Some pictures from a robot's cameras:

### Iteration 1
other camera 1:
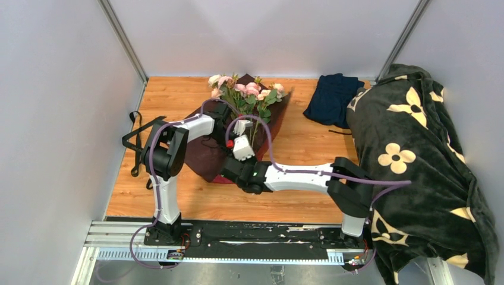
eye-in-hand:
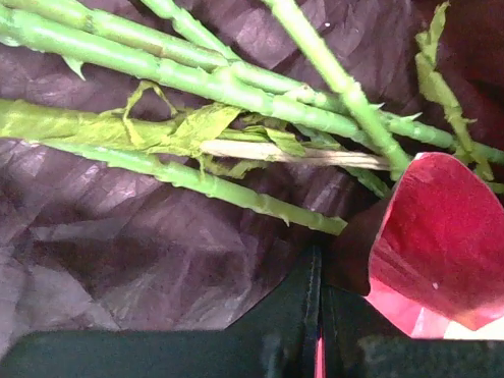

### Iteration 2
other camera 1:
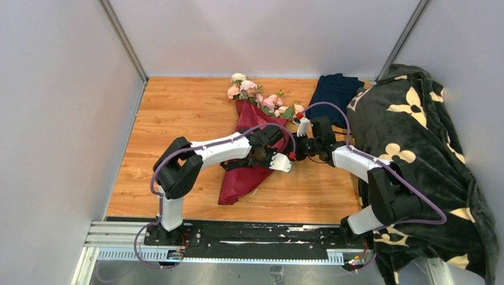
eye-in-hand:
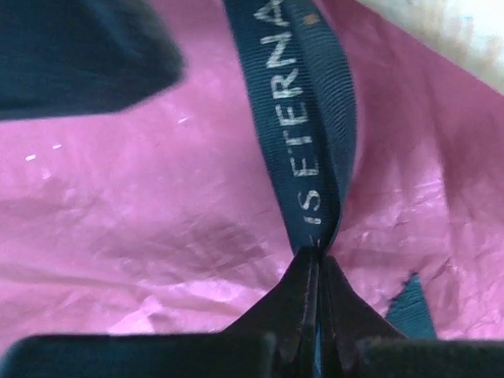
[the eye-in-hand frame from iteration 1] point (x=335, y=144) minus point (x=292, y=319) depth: 3.6 centimetres
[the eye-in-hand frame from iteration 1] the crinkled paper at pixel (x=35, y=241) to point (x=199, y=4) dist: 6.6 centimetres
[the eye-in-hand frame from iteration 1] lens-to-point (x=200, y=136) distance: 10.7 centimetres
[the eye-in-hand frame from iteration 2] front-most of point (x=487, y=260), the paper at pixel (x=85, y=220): point (x=487, y=260)
